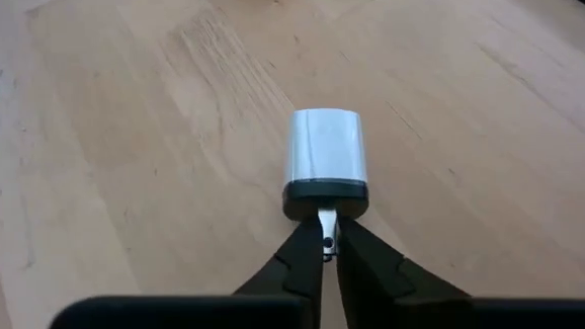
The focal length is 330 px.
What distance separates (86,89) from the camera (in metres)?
0.170

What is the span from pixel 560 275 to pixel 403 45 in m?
0.120

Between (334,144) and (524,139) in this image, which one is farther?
(524,139)

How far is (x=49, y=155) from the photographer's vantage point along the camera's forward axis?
15.4 centimetres

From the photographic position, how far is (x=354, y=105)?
0.502ft

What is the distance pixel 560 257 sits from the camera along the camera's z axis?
0.385ft

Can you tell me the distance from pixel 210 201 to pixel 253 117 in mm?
44

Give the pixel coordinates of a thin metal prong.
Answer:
(326, 224)

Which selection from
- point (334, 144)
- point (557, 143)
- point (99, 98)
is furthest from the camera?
point (99, 98)

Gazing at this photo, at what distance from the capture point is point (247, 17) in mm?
184

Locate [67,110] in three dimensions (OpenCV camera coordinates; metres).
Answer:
(-0.112, -0.027, 0.165)

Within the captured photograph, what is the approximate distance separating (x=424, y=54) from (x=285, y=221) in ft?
0.354

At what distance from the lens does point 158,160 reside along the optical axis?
0.148 metres

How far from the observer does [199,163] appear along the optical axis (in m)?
0.146

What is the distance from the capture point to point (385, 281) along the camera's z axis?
6.3cm

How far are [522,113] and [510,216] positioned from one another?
0.050 meters

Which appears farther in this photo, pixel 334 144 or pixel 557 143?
pixel 557 143

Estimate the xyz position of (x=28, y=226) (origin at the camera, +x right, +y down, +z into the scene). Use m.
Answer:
(-0.112, 0.026, 0.139)
